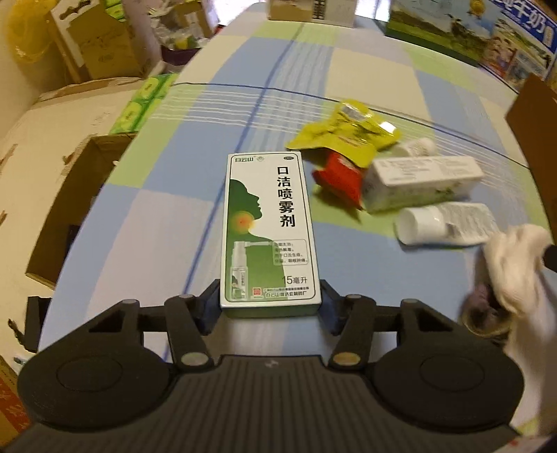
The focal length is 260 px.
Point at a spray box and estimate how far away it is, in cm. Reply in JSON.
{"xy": [269, 229], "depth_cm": 15.1}
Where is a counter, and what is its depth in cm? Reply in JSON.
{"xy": [366, 70], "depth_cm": 31.8}
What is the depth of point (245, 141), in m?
0.24
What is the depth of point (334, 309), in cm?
10.9
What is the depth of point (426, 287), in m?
0.17
